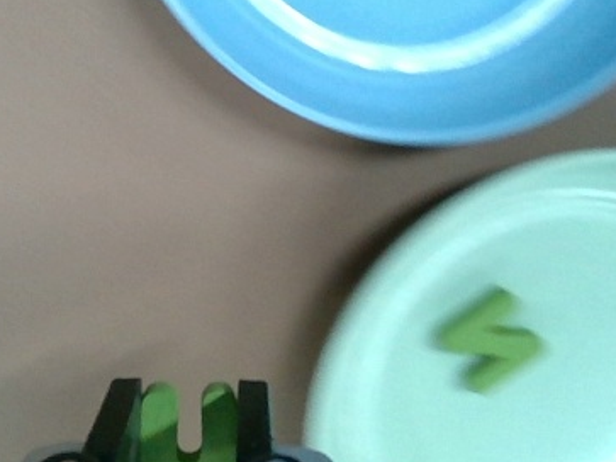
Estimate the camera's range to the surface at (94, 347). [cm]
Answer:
about 23.1 centimetres
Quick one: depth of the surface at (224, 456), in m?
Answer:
about 0.152 metres
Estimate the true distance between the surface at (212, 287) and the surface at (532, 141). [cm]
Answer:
about 12.7 centimetres
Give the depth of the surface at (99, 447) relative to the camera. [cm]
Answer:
about 13.0 centimetres
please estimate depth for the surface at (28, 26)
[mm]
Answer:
about 200 millimetres
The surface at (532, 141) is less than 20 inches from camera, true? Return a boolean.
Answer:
true
